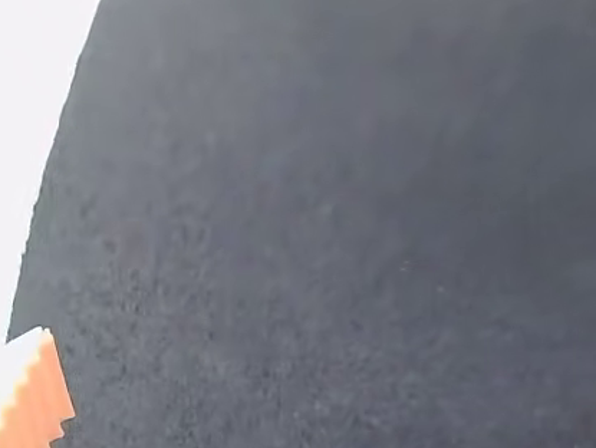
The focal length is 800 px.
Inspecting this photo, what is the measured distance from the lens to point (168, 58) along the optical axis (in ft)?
1.722

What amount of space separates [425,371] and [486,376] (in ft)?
0.088

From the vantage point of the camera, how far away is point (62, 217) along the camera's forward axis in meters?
0.445

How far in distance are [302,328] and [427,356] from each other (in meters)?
0.060

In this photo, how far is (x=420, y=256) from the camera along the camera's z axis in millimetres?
381

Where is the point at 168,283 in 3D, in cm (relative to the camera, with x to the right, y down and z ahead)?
(-6.6, 3.0, 39.8)

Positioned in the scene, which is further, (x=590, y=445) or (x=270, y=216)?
(x=270, y=216)

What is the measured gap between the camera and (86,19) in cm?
58.6

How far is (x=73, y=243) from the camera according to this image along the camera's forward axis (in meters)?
0.429

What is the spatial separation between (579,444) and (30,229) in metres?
0.322

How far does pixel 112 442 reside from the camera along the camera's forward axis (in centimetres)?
34.4

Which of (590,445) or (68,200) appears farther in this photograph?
(68,200)

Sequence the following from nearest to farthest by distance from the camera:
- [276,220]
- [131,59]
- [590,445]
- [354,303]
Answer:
[590,445], [354,303], [276,220], [131,59]

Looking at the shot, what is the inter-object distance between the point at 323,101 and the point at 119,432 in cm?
22.9

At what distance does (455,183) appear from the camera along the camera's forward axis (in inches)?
16.01

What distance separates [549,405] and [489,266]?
0.079m

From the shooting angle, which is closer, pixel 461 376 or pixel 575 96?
pixel 461 376

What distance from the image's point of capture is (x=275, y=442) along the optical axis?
0.332m

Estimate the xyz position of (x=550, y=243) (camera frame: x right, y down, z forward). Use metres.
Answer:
(0.122, 0.009, 0.371)

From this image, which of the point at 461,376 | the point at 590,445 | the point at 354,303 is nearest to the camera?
the point at 590,445

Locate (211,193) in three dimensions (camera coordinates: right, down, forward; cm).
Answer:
(-4.7, -1.7, 43.4)

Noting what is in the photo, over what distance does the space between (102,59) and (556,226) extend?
0.338m

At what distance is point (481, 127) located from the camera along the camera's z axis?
429 mm
